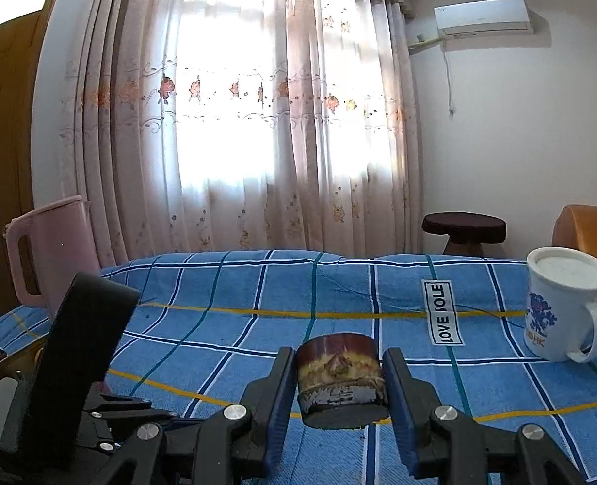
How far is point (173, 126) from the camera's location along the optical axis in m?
1.066

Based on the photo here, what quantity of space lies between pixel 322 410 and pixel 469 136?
2.510m

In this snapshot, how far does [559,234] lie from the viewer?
3.646ft

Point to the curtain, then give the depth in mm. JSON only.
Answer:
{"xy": [236, 105], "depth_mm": 1268}

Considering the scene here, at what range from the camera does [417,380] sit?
85 millimetres

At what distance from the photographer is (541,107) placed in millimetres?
1492

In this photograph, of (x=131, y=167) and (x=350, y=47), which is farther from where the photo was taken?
(x=350, y=47)

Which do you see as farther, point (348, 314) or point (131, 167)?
point (131, 167)

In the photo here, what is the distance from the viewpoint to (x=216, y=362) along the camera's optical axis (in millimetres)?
286

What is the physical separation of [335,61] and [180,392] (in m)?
1.895

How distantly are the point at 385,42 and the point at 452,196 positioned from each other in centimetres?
137.5

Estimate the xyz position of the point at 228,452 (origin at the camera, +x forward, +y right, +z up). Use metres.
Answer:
(0.059, -0.019, -0.050)

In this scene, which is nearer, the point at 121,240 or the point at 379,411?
the point at 379,411

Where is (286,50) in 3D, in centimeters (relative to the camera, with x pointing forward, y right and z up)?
(129.1, -9.4, 98.3)

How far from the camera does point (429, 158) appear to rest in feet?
7.505

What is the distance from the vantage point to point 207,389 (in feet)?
0.801

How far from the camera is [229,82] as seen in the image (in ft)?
3.976

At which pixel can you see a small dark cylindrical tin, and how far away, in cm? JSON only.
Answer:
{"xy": [340, 376], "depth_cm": 9.1}

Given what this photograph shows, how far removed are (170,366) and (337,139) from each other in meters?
1.655
